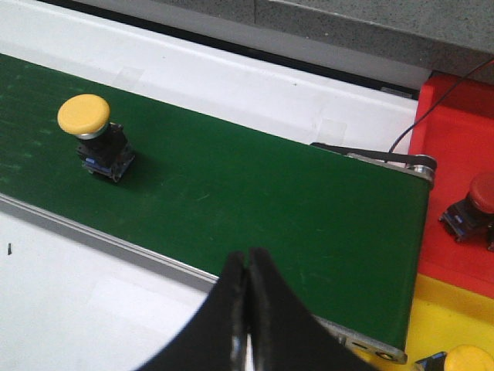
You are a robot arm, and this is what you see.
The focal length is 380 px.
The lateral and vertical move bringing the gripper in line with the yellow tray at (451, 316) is 7 inches right and 7 inches down.
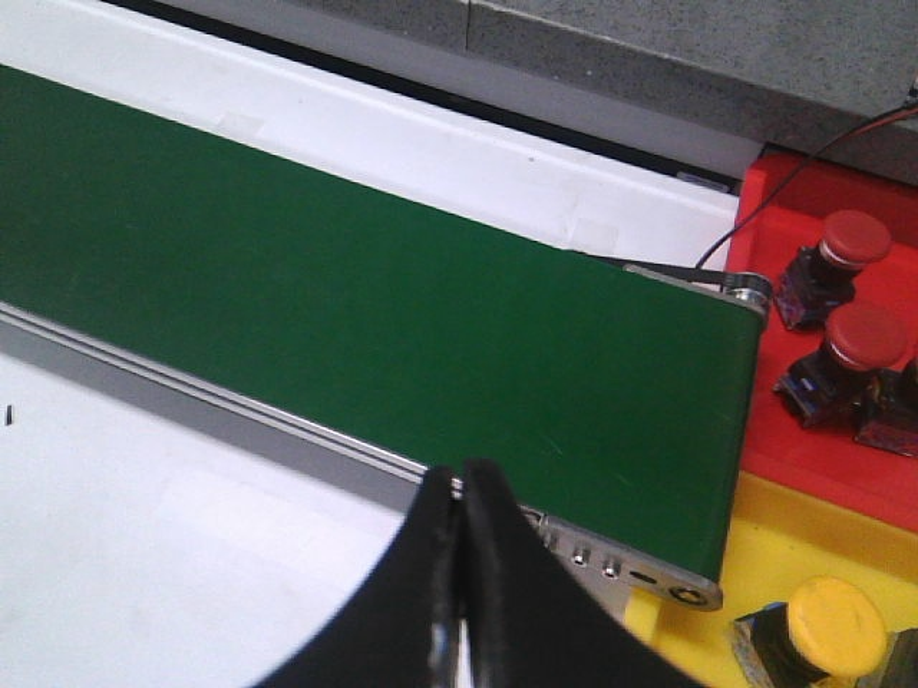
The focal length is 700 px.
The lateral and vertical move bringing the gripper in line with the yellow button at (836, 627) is 6 inches right and 5 inches down.
